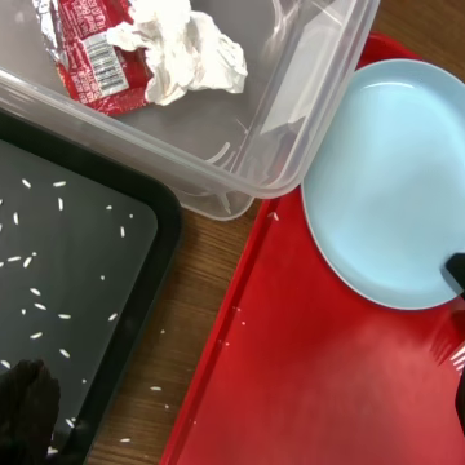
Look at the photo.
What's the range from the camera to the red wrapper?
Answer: roughly 243 mm
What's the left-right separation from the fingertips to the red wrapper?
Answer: left by 90 mm
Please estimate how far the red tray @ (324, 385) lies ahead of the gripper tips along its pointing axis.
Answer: roughly 155 mm
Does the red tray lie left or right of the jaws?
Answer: right
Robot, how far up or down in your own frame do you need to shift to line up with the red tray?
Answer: down by 162 mm
